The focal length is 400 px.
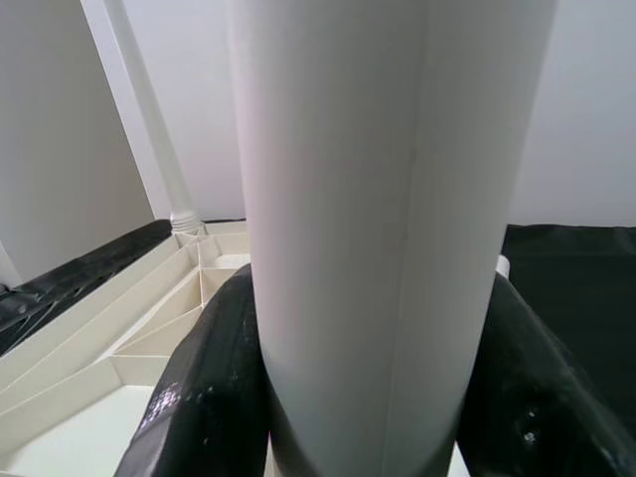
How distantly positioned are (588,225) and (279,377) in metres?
0.544

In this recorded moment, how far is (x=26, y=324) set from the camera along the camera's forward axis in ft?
1.497

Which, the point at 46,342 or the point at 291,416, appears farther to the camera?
the point at 46,342

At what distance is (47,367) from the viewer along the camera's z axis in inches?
13.42

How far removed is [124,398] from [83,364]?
0.256ft

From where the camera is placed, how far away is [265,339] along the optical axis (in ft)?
0.200

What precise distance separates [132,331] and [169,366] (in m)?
0.404

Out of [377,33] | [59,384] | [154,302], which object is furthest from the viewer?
[154,302]

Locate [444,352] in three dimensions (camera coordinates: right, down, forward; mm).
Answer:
(18, 17, 56)

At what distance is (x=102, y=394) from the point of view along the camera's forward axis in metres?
0.315

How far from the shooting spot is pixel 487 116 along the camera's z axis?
0.174 ft

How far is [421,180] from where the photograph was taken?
0.177ft

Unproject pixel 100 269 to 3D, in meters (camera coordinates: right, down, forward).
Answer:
(-0.323, 0.057, 0.589)

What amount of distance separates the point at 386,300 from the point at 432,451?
28 millimetres

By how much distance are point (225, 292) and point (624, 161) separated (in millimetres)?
533

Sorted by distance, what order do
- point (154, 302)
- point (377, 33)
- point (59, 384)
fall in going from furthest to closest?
point (154, 302) > point (59, 384) > point (377, 33)

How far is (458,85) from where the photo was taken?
0.051 meters

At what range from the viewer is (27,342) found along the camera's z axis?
14.39 inches

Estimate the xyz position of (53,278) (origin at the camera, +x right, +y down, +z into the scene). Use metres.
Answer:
(-0.392, 0.070, 0.586)

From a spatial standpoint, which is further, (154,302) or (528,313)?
(154,302)

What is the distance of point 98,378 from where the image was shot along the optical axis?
329 millimetres

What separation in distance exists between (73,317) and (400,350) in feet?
1.477
